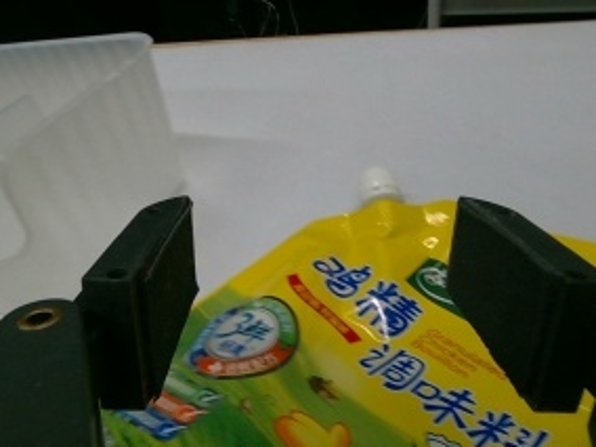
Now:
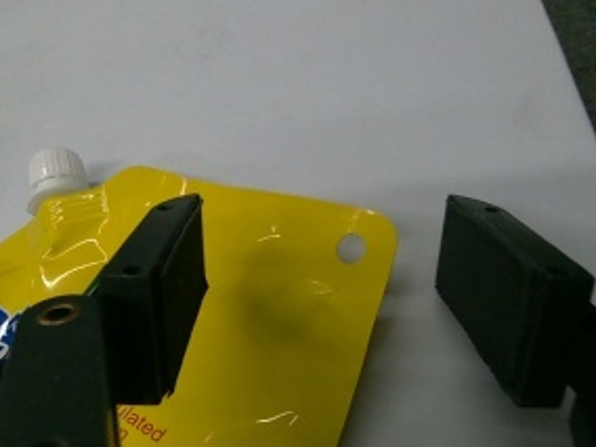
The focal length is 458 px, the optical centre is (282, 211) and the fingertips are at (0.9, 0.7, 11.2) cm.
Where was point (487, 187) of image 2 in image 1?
out of view
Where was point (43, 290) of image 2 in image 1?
[381, 259]
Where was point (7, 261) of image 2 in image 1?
[333, 233]
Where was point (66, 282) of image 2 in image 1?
[402, 260]
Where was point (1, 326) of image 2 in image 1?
[343, 273]
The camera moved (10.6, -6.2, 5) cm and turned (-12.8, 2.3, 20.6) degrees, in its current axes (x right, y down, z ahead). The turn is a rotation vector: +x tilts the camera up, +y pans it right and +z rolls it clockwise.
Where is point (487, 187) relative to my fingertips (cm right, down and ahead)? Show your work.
In image 1: out of view, so can't triangulate
Estimated depth ≈ 11.8 cm
Right of the camera = (x - centre x) × depth / focal length = (487 - 282) × 11.8 / 458 = 5.3 cm
Down from the camera = (y - centre y) × depth / focal length = (187 - 211) × 11.8 / 458 = -0.6 cm
From the fingertips = (right, down, depth) - fingertips = (5.3, -0.6, 11.8) - (0.9, 0.7, 11.2) = (4.4, -1.3, 0.6) cm
Between the fingers? maybe
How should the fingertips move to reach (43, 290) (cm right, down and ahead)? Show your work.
In image 1: (381, 259)
Lens distortion: small
Corrected for the turn = (381, 259) rotated by (12.8, -2.3, -20.6) degrees = (355, 124)
Shift in x = 355 - 43 = 312 px
Pixels from centre = 355 - 282 = 73 px
Depth = (focal length × move right - pixels from centre × move ahead) / shift = (458 × 10.6 - 73 × 5) / 312 = (4854.8 - 365) / 312 = 4489.8 / 312 = 14.4 cm
Right of the camera = (x - centre x) × depth / focal length = (43 - 282) × 14.4 / 458 = -7.5 cm
Down from the camera = (y - centre y) × depth / focal length = (290 - 211) × 14.4 / 458 = 2.5 cm
From the fingertips = (right, down, depth) - fingertips = (-7.5, 2.5, 14.4) - (0.9, 0.7, 11.2) = (-8.4, 1.8, 3.2) cm
Between the fingers? no
